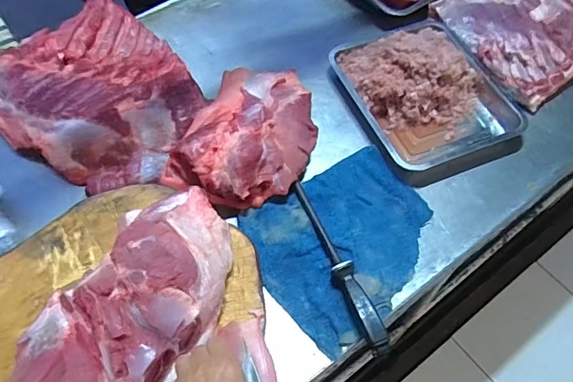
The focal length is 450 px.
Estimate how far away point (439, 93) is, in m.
0.752
